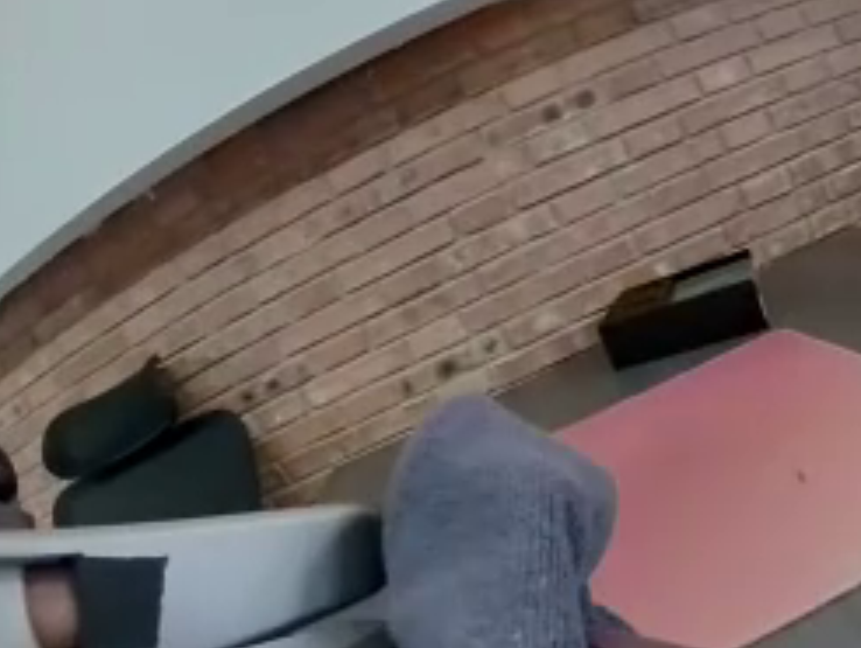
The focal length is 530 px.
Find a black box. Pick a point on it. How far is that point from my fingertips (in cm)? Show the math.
Where the fingertips would meet: at (446, 610), depth ≈ 10.7 cm
Black box: at (708, 302), depth ≈ 74.3 cm
Ahead = object depth − fingertip depth = 74.3 − 10.7 = 63.6 cm
Right of the fingertips ≈ 34.5 cm
Down from the fingertips ≈ -14.0 cm
Distance = √(ahead² + right² + down²) = √(63.6² + 34.5² + (-14.0)²) = 73.7 cm
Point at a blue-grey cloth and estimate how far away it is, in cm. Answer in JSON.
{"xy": [498, 523], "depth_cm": 9.6}
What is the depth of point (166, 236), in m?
0.970
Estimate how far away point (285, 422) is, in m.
1.049
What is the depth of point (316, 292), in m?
0.997
